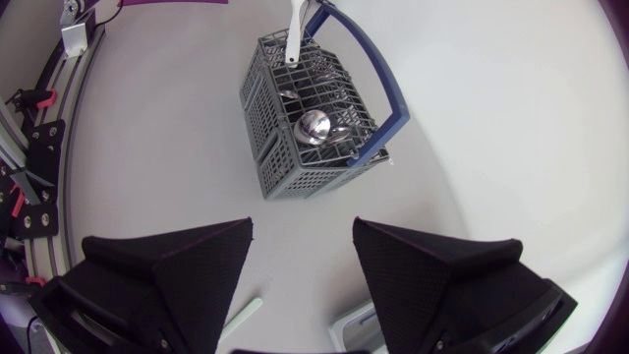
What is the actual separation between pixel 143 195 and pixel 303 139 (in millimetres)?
216

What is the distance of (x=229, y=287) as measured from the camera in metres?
0.084

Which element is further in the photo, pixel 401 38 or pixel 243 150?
pixel 401 38

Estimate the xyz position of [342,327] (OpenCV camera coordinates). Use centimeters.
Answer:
(5.0, 21.7, 24.0)

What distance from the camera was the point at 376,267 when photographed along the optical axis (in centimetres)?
8.3

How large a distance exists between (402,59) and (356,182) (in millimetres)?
565

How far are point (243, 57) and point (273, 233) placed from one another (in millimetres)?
362

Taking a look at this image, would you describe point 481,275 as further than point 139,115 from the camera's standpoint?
No

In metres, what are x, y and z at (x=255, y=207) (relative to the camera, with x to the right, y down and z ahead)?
(-0.070, 0.059, 0.302)

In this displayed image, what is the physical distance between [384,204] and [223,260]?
402 millimetres

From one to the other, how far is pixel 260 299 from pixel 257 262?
0.051 m

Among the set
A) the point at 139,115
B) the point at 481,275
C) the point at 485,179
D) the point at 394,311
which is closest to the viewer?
the point at 481,275

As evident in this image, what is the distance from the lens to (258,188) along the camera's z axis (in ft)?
1.044

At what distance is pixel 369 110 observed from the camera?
1.827 feet

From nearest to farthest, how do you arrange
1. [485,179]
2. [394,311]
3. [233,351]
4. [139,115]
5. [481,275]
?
1. [481,275]
2. [394,311]
3. [233,351]
4. [139,115]
5. [485,179]

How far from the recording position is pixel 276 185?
27.9 centimetres

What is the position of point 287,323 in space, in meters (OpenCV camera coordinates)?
(-0.024, 0.210, 0.245)

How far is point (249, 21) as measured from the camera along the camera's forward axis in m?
0.507

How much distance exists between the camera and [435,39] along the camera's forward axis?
1.862 feet

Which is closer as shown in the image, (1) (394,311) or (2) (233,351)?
(1) (394,311)

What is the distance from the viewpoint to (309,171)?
238 millimetres

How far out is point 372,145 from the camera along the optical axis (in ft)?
0.735

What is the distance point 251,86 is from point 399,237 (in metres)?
0.324
